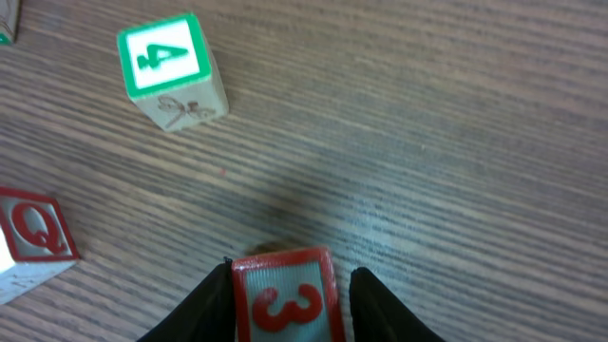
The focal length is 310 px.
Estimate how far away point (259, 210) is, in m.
0.126
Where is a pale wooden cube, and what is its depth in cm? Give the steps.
Position in the image: (167, 61)
Edges: (154, 22), (186, 126)
Apparent size = sqrt((186 - 154)**2 + (126 - 22)**2) = 109 px
Actual size ~ 4.0 cm
Depth = focal length * actual size / apparent size = 310 * 4.0 / 109 = 11.4 cm
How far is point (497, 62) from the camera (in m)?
0.145
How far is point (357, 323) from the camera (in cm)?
8.7
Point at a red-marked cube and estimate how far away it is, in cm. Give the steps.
Position in the image: (286, 289)
Edges: (237, 303), (337, 293)
Apparent size = sqrt((337 - 237)**2 + (303 - 293)**2) = 100 px
Actual size ~ 2.8 cm
Depth = focal length * actual size / apparent size = 310 * 2.8 / 100 = 8.7 cm
